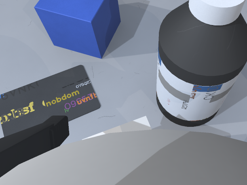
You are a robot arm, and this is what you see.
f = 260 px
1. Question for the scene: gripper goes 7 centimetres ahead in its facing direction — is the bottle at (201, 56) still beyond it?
no
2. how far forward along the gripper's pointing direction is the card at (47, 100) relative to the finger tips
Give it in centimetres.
Around 11.1 centimetres forward.
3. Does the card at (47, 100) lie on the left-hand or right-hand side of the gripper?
From what I can see, left.
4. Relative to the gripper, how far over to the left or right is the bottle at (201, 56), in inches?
That's 1.0 inches to the right.
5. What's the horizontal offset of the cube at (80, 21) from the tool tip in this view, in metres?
From here, 0.069 metres to the left.
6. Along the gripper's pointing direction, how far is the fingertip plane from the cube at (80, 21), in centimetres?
10.8 centimetres from the fingertips.
